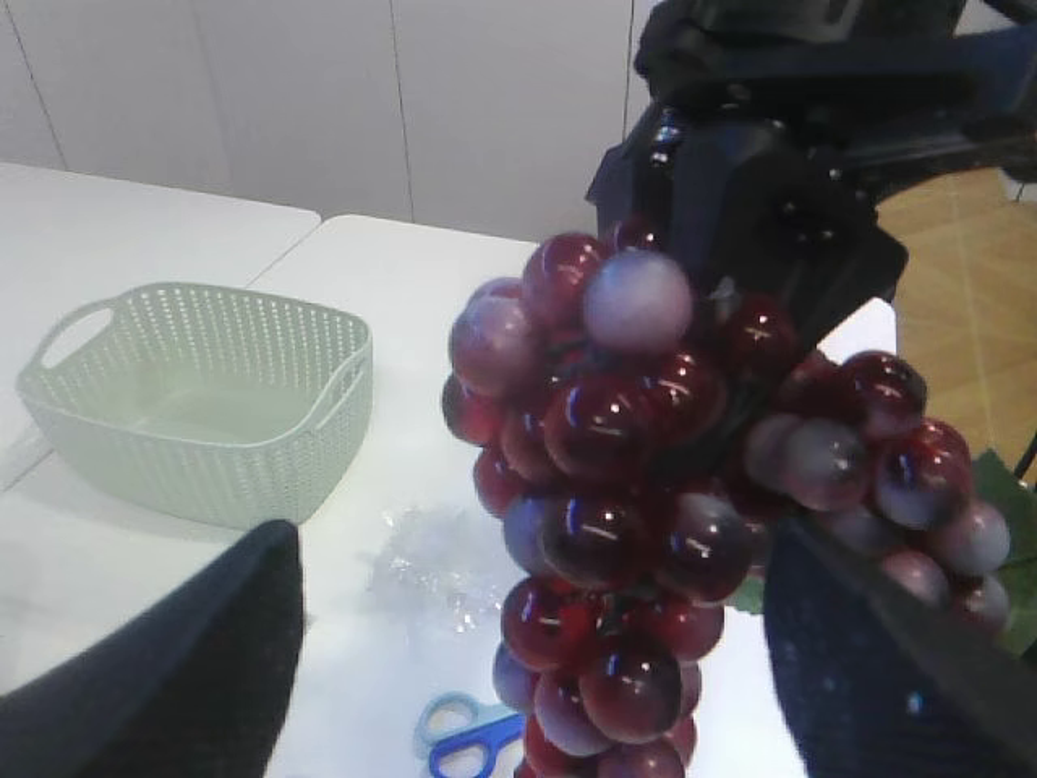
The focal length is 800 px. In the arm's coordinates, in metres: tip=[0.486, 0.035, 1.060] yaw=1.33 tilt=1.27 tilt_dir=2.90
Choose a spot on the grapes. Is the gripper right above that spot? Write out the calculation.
Grapes: pixel (648, 487)
Where the gripper would land: below the image
Gap right in the image ≈ 0.024 m
Gap up in the image ≈ 0.036 m
Image right, in the arm's axes = (cos(yaw), sin(yaw)) = (cos(1.33), sin(1.33)) = (0.238, 0.971)
Image up, in the arm's axes = (-sin(yaw), cos(yaw)) = (-0.971, 0.238)
Move = gap right × image right + gap up × image up = 0.024 × (0.238, 0.971) + 0.036 × (-0.971, 0.238) = (-0.029, 0.032) m
Target = tip + move = (0.486, 0.035) + (-0.029, 0.032) = (0.457, 0.067) m
Length of the move = √((-0.029)² + 0.032²) = 0.043 m
Lined up (within 0.02 m)? 0.043 ≥ 0.02, so no
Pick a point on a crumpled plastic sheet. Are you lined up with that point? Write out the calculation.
Crumpled plastic sheet: pixel (428, 559)
Where the gripper would land: below the image
Gap right in the image ≈ -0.062 m
Gap up in the image ≈ 0.244 m
Image right, in the arm's axes = (cos(yaw), sin(yaw)) = (cos(1.33), sin(1.33)) = (0.238, 0.971)
Image up, in the arm's axes = (-sin(yaw), cos(yaw)) = (-0.971, 0.238)
Move = gap right × image right + gap up × image up = -0.062 × (0.238, 0.971) + 0.244 × (-0.971, 0.238) = (-0.252, -0.002) m
Target = tip + move = (0.486, 0.035) + (-0.252, -0.002) = (0.234, 0.033) m
Length of the move = √((-0.252)² + (-0.002)²) = 0.252 m
Lined up (within 0.02 m)? 0.252 ≥ 0.02, so no
